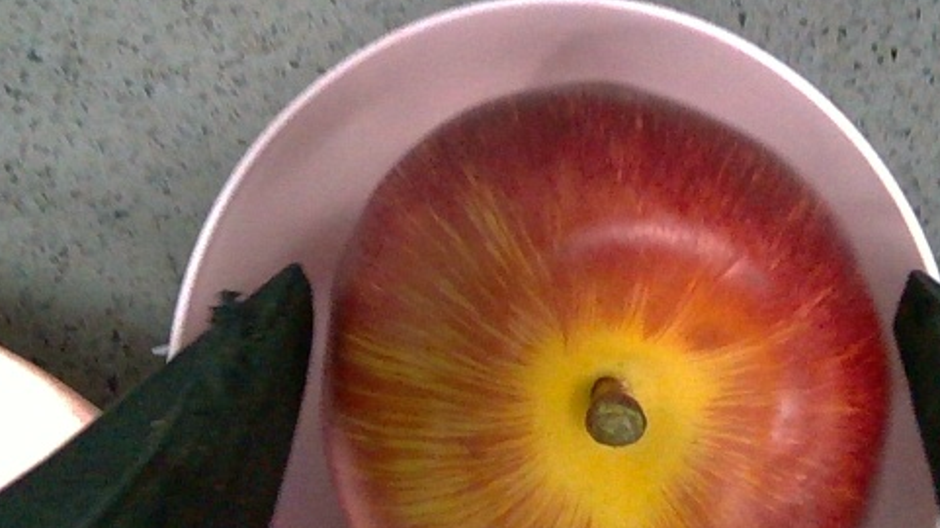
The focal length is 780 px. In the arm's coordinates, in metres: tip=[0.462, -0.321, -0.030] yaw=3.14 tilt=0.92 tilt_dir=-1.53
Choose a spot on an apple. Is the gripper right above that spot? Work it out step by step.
Apple: pixel (608, 409)
Spot straight below the gripper: (603, 296)
Gap right in the image ≈ -0.001 m
Gap up in the image ≈ -0.015 m
Image right, in the arm's axes = (cos(yaw), sin(yaw)) = (cos(3.14), sin(3.14)) = (-1.000, 0.002)
Image up, in the arm's axes = (-sin(yaw), cos(yaw)) = (-0.002, -1.000)
Move = gap right × image right + gap up × image up = -0.001 × (-1.000, 0.002) + (-0.015) × (-0.002, -1.000) = (0.001, 0.015) m
Goal = tip + move = (0.462, -0.321) + (0.001, 0.015) = (0.463, -0.306) m
Distance to move = √(0.001² + 0.015²) = 0.015 m
Lined up (within 0.02 m)? 0.015 < 0.02, so yes
